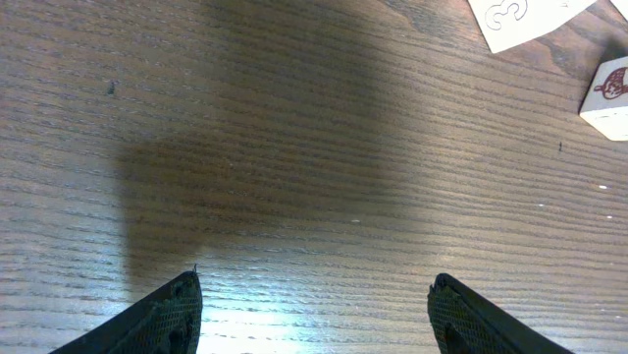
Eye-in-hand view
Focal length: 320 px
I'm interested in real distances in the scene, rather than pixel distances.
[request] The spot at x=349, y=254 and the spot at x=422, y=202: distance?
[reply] 0.040 m
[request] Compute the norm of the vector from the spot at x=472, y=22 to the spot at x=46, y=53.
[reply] 0.165 m
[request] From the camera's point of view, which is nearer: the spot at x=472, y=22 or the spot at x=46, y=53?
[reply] the spot at x=46, y=53
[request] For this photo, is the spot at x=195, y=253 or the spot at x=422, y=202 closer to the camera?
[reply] the spot at x=195, y=253
